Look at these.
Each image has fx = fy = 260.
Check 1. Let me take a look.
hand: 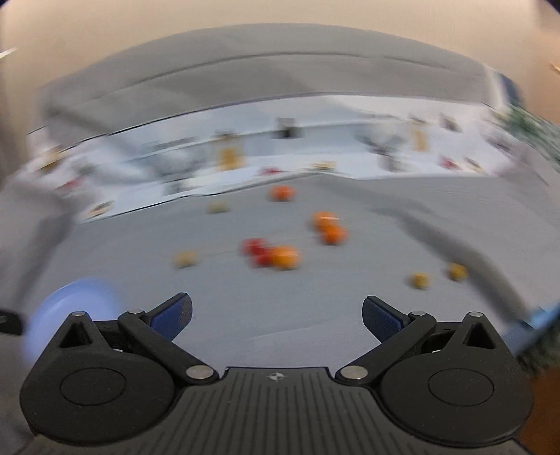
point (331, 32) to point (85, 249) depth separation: 10 cm
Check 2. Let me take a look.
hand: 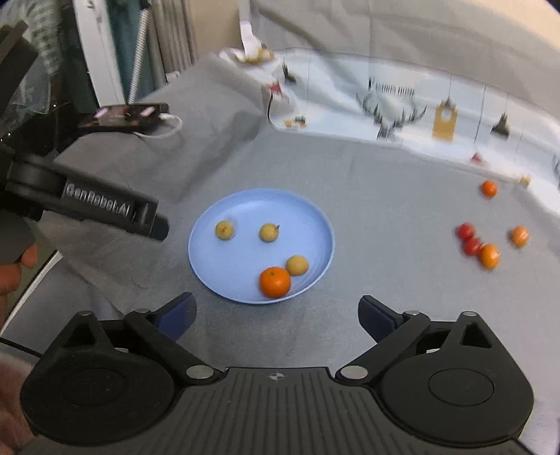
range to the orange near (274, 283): 30 cm
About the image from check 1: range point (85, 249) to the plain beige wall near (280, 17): 89 cm
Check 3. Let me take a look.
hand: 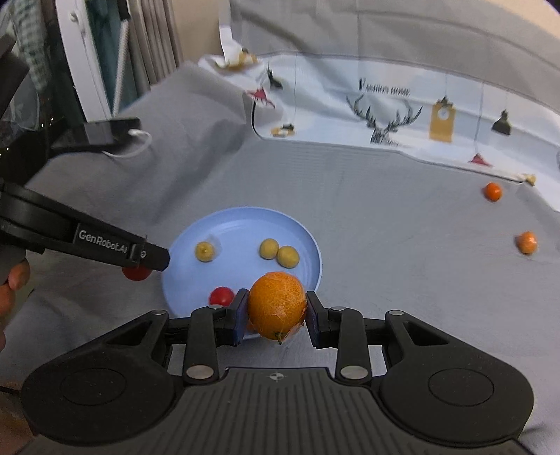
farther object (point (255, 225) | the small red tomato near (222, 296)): point (255, 225)
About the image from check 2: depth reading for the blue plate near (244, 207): 41 cm
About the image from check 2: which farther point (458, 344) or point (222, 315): point (222, 315)
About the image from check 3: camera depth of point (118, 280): 29 cm
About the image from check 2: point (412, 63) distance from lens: 48 cm
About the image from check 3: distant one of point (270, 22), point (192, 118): point (270, 22)
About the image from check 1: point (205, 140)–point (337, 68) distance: 43 cm
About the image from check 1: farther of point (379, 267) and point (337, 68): point (337, 68)
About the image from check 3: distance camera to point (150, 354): 6 cm
